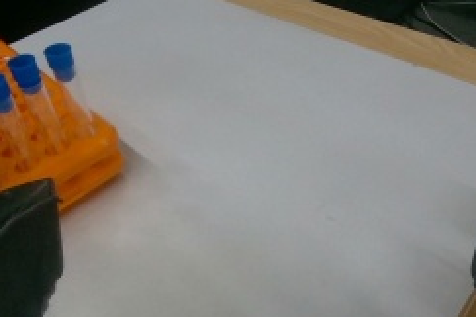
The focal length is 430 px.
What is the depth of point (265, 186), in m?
0.311
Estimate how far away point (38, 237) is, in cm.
7.5
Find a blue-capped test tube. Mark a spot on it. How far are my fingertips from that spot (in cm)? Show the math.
Where the fingertips would meet: at (256, 196), depth ≈ 11.2 cm
Blue-capped test tube: at (22, 65), depth ≈ 24.8 cm
Forward = object depth − fingertip depth = 24.8 − 11.2 = 13.6 cm
Right of the fingertips ≈ -12.6 cm
Down from the fingertips ≈ -6.9 cm
Straight-line distance = √(forward² + right² + down²) = √(13.6² + (-12.6)² + (-6.9)²) = 19.8 cm
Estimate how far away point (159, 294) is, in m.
0.258
